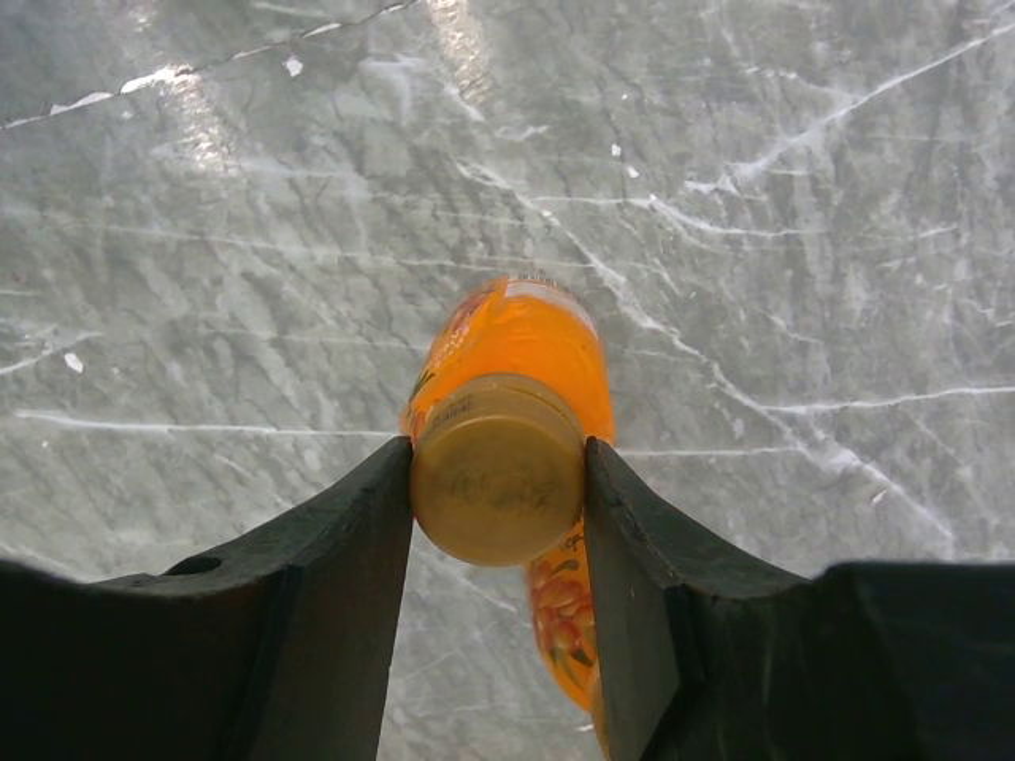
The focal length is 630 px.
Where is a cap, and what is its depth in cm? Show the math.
Position in the image: (498, 460)
Edges: (497, 374), (497, 565)
Apparent span = 565 - 374 = 191 px
Physical span ≈ 4.3 cm
Distance = focal length · physical span / apparent span = 630 · 4.3 / 191 = 14.2 cm
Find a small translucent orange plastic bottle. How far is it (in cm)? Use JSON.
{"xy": [509, 400], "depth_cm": 13.7}
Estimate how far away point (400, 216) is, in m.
0.239
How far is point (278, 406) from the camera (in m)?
0.255
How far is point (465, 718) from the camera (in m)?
0.311
